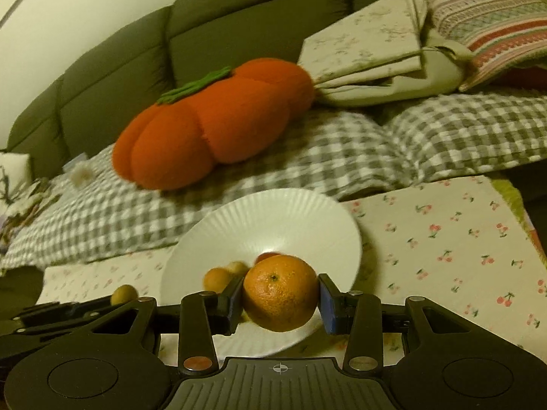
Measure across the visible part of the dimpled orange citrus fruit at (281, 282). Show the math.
Actual size ≈ 3.6 cm
Opposite edges: (281, 254), (281, 332)
Apparent size = 332 − 254 = 78 px
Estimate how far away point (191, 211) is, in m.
0.391
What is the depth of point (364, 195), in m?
0.329
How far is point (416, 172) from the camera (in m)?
0.346
